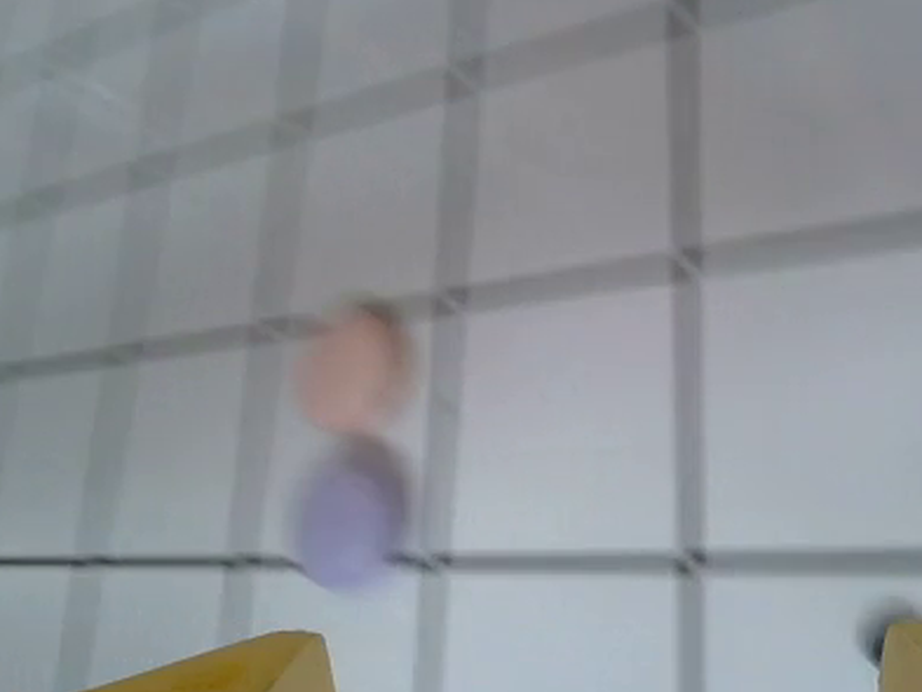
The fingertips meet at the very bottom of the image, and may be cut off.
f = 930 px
The along-axis distance from the fingertips to the pink disc case seen at 353,367 works out to 0.25 meters.
Laterally, the pink disc case seen at 353,367 lies away from the gripper tips by 0.09 meters left.
Centering the tool tip on the lilac disc case seen at 353,514 calls for a sideways translation of 0.09 meters left.
Along the gripper's pointing direction, the lilac disc case seen at 353,514 lies ahead of the fingertips by 0.20 meters.
